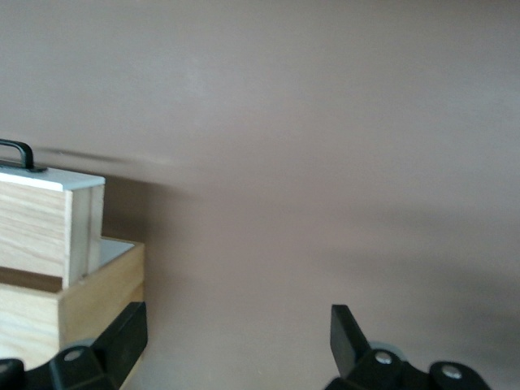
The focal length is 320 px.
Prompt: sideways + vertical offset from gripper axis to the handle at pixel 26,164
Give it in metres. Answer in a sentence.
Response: Aligning the claw with the handle at pixel 26,164 in the gripper frame takes 0.301 m to the left and 0.072 m up.

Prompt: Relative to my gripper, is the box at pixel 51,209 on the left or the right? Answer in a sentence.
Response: To line up with the box at pixel 51,209, the gripper must shift left.

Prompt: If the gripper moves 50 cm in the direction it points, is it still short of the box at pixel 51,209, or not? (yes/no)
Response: no

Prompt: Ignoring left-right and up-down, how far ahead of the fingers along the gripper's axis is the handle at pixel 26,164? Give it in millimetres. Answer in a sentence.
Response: Only counting the approach direction, the handle at pixel 26,164 is forward of the fingertip plane by 265 mm.

